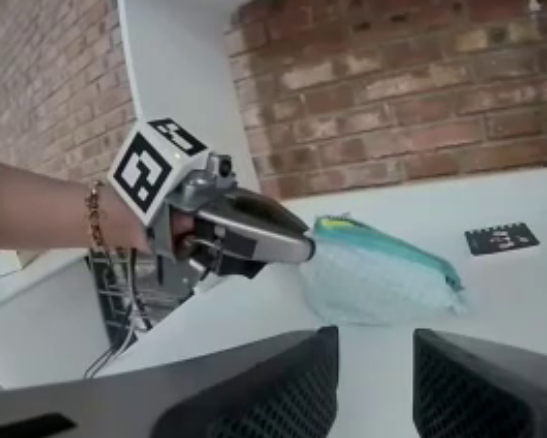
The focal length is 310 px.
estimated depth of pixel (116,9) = 854 millimeters
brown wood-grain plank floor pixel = Not in view
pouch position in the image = (382,271)
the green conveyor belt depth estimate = Not found
